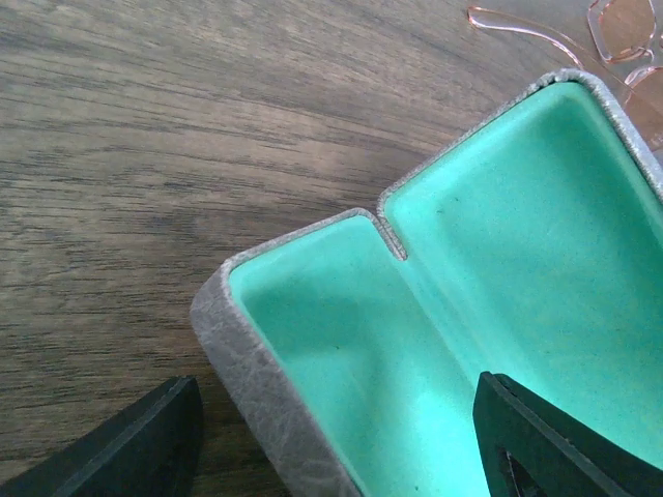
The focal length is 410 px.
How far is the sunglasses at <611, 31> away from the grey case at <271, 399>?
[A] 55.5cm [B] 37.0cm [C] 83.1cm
B
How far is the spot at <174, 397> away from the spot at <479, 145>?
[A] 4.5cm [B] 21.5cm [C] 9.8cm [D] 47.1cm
C
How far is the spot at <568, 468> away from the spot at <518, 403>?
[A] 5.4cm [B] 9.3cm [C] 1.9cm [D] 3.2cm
C
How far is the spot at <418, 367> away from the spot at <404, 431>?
1.8cm
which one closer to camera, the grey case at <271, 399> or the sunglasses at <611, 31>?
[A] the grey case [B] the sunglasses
A
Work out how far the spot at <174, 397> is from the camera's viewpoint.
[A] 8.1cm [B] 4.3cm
A
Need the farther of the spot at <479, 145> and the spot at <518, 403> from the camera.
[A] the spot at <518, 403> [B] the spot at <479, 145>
B
